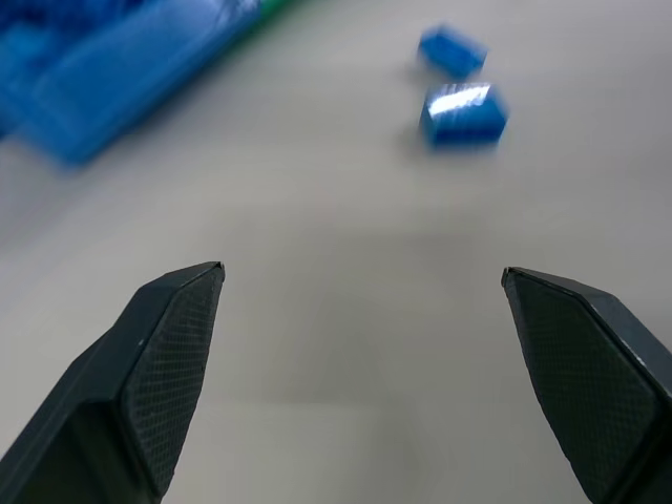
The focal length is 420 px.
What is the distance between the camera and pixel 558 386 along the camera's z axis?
0.078 meters

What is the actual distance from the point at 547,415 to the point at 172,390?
0.240ft

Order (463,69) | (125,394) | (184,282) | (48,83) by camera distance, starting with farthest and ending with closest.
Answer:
(463,69) > (48,83) > (184,282) > (125,394)

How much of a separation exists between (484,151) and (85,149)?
6.55 inches

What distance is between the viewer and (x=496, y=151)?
0.607 feet

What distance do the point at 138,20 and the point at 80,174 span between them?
70 millimetres

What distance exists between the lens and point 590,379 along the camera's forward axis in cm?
6.8

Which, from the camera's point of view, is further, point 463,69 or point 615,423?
point 463,69

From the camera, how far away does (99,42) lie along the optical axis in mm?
160

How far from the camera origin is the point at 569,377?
74mm

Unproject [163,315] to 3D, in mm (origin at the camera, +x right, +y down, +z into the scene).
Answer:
(-28, 10, 67)

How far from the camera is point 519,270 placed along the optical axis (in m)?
0.095

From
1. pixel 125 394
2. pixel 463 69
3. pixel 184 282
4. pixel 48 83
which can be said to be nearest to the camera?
pixel 125 394

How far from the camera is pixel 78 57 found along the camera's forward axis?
15.5 centimetres

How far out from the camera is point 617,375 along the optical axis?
6.2 cm

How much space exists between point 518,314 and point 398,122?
0.127 meters

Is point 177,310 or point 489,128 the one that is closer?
point 177,310

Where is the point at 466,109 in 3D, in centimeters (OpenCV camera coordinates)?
(5.7, -6.3, 18.0)

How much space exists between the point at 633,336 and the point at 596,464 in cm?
2.2

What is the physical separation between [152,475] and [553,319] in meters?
0.075

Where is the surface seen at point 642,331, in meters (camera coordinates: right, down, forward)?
(0.049, 0.012, 0.065)

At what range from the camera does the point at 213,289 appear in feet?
0.308

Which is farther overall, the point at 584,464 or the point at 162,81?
the point at 162,81
